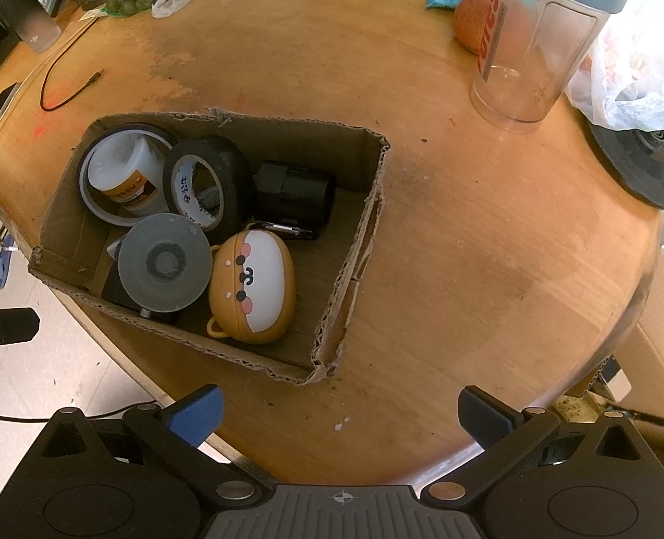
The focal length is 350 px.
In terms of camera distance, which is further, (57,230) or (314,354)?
(57,230)

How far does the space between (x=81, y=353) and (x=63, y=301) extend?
3.387 ft

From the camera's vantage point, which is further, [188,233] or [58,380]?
[58,380]

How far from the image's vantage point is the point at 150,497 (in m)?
0.047

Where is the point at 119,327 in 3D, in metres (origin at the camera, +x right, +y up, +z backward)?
(-0.172, -0.043, -0.252)

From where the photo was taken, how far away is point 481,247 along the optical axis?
243 millimetres

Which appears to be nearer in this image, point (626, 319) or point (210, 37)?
point (626, 319)

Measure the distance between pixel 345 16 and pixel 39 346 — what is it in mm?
1508

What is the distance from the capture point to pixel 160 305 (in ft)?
0.629

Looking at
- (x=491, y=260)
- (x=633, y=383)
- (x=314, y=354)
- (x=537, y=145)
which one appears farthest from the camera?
(x=633, y=383)

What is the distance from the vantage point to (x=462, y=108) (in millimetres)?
280

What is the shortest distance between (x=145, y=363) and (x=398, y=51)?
0.360 m

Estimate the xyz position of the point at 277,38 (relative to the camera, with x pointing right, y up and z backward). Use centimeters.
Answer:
(-5.9, 25.2, -32.9)

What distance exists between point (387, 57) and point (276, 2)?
185mm

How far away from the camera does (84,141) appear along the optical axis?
0.727 feet

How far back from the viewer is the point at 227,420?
22.5 centimetres

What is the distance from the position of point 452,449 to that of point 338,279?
14.3 cm

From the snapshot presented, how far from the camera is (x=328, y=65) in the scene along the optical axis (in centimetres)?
30.8

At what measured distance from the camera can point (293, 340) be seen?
23.1 cm

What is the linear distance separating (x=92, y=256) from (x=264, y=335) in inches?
7.14

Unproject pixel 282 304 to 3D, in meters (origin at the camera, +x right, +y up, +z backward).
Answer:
(-0.028, -0.019, -0.202)

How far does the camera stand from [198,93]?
315 millimetres

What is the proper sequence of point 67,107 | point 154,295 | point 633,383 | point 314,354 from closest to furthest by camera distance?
point 314,354 < point 154,295 < point 633,383 < point 67,107
